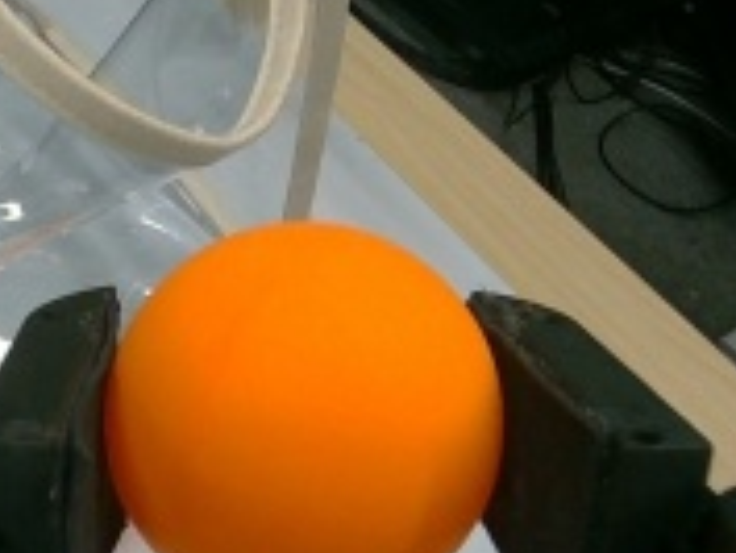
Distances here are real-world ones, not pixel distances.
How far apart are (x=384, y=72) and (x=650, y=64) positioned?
4.926 ft

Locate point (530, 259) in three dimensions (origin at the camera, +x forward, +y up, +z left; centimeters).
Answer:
(48.8, 0.8, -8.1)

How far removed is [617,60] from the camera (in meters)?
1.910

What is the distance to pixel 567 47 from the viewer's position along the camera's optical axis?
1789 mm

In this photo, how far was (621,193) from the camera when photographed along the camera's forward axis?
1634 mm

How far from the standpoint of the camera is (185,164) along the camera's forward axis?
0.188 metres

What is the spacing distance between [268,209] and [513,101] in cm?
135.8

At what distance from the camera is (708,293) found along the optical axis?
1.524 meters

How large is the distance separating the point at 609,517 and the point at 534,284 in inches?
16.08

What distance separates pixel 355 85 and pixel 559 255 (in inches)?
6.13

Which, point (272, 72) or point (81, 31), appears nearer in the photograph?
point (272, 72)

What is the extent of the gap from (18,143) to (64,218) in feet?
0.201

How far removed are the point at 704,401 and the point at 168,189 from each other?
0.897 feet

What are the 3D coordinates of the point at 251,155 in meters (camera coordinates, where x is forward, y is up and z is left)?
(0.440, 0.059, 0.058)

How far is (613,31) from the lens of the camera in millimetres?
1898

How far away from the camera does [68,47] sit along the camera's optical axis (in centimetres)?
44.7

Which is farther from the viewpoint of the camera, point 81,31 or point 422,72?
point 422,72

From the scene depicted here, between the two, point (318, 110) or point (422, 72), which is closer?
point (318, 110)

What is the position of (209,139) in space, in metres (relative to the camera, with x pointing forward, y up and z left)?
(0.188, 0.029, 0.033)

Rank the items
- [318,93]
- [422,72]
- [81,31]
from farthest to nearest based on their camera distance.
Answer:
[422,72], [81,31], [318,93]

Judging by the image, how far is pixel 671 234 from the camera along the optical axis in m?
1.593

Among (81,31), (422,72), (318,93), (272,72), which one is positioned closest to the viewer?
(272,72)

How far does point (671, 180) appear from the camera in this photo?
1701 millimetres
